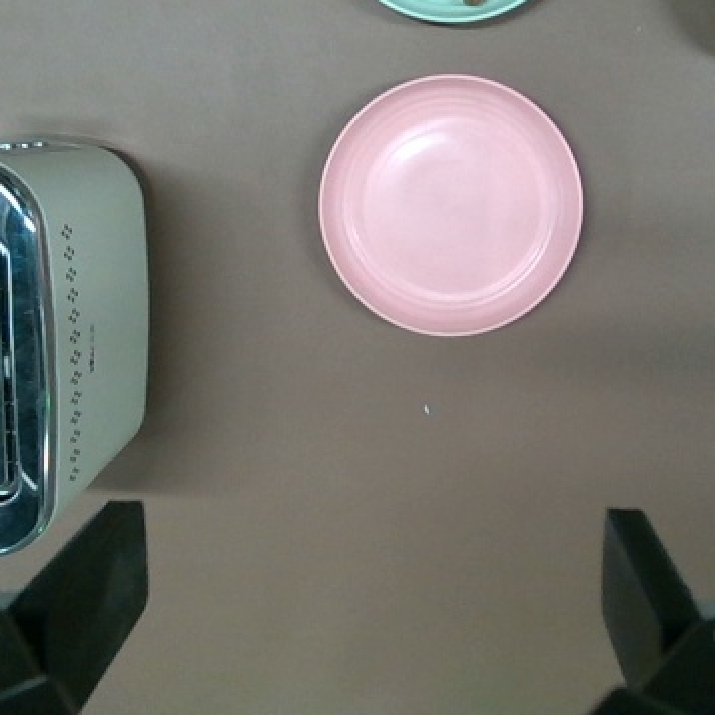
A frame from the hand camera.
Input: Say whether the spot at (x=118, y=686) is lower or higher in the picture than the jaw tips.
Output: lower
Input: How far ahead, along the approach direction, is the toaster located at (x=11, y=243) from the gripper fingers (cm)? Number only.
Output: 28.2
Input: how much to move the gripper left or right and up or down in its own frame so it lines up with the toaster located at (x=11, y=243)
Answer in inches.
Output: 8.9 to the left / 1.8 up
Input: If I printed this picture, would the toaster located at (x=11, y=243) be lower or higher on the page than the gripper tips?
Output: higher
